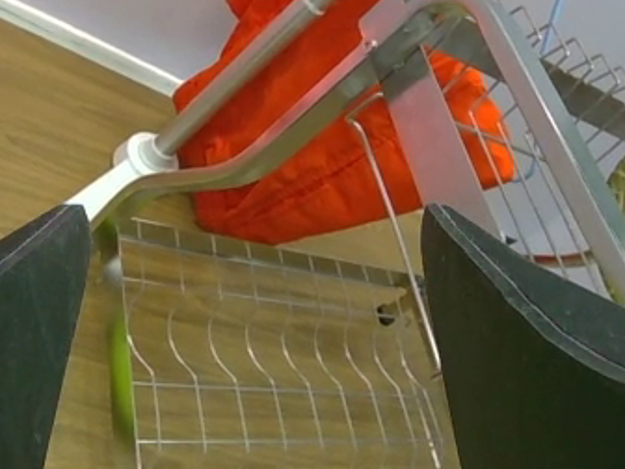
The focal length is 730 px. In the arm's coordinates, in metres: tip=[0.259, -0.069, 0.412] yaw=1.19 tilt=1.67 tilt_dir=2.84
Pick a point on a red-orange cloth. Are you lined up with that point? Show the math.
Red-orange cloth: pixel (326, 190)
Going straight down, the gripper lands: left of the picture
Offset right in the picture ≈ 0.227 m
Offset up in the picture ≈ 0.302 m
Picture right, in the arm's axes = (cos(yaw), sin(yaw)) = (cos(1.19), sin(1.19)) = (0.372, 0.928)
Picture up, in the arm's axes = (-sin(yaw), cos(yaw)) = (-0.928, 0.372)
Move = offset right * picture right + offset up * picture up = 0.227 * (0.372, 0.928) + 0.302 * (-0.928, 0.372) = (-0.196, 0.323) m
Target = tip + move = (0.259, -0.069) + (-0.196, 0.323) = (0.063, 0.254) m
Distance to move = sqrt((-0.196)^2 + 0.323^2) = 0.378 m
Lined up (within 0.02 m)? 0.378 >= 0.02, so no
